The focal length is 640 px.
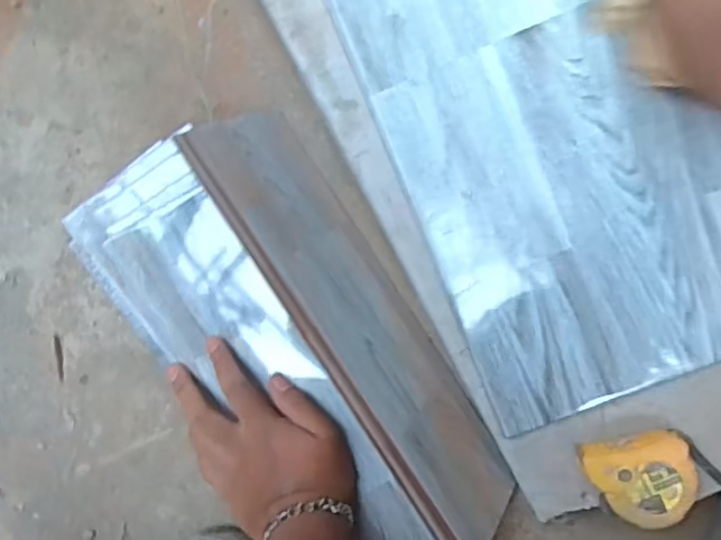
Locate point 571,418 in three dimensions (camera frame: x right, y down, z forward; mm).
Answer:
(161, 114, 504)

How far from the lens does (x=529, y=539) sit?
0.596m

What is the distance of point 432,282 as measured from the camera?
19.77 inches

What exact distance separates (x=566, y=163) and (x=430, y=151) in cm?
10.1

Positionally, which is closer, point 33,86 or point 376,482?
point 376,482

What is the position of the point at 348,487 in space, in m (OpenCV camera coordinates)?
(-0.010, 0.173, 0.507)

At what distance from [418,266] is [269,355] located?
0.465ft

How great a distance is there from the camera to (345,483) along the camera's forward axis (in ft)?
1.662

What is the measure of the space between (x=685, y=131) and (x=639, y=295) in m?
0.124

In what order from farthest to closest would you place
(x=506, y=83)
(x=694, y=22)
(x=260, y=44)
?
(x=260, y=44) > (x=506, y=83) > (x=694, y=22)

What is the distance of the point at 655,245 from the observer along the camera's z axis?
494 millimetres

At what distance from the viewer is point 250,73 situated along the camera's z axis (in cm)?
56.6

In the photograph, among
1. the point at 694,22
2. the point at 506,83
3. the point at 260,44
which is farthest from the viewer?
the point at 260,44

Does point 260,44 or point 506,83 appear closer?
point 506,83

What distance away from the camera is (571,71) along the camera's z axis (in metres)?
0.487

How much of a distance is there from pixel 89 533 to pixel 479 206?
473mm

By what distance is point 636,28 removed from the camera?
46.7 cm

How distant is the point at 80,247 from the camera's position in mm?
562

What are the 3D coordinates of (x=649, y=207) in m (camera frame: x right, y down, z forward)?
(0.213, -0.046, 0.493)

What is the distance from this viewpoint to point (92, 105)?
0.570 metres

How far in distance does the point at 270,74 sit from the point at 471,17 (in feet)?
0.586

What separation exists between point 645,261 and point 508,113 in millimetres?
150

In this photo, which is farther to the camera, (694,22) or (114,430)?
(114,430)
